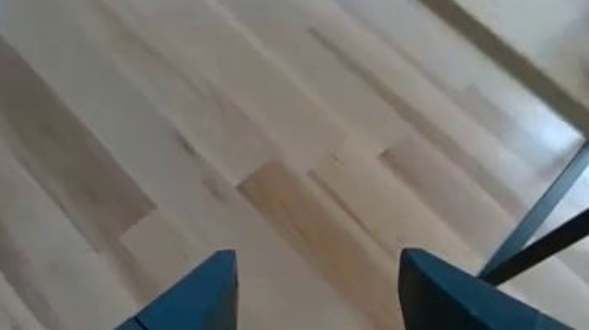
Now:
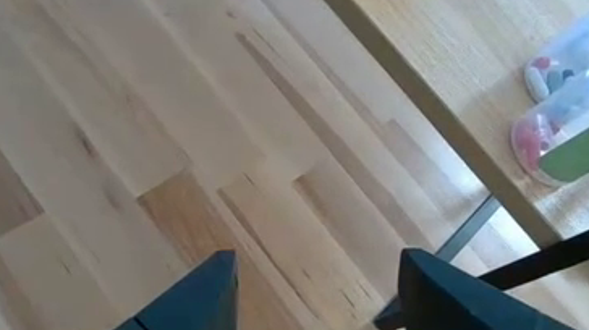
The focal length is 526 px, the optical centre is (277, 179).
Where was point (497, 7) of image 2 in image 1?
out of view
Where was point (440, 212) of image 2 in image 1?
[534, 173]
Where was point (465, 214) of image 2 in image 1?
[558, 171]
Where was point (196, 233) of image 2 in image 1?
[293, 212]
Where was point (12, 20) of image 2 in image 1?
[109, 46]
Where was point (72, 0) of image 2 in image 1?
[156, 21]
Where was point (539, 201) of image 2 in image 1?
out of view
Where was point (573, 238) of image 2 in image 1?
out of view
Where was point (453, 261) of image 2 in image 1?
[552, 217]
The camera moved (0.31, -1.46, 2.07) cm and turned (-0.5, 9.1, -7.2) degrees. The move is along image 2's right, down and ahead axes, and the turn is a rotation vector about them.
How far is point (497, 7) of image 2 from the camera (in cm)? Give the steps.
Match in image 1: out of view, so can't triangulate
Depth ~ 26.0 cm
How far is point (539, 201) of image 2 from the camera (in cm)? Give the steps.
Match in image 1: out of view, so can't triangulate
Depth ~ 20.6 cm
